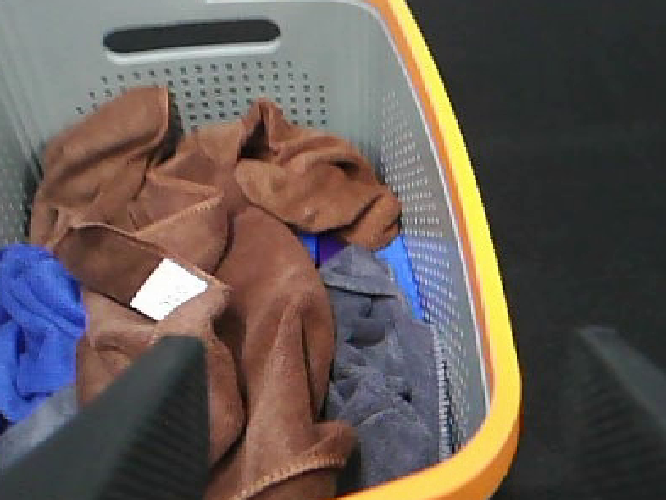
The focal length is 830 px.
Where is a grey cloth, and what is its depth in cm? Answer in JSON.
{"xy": [395, 424], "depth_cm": 38.3}
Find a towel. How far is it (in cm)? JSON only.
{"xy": [234, 263], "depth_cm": 48.2}
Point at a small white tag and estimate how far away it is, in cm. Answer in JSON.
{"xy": [168, 294], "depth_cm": 41.4}
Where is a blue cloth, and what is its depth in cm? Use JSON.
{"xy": [21, 321], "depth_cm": 45.3}
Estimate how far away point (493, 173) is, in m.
0.651
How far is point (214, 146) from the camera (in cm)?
56.6
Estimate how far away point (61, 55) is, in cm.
53.7
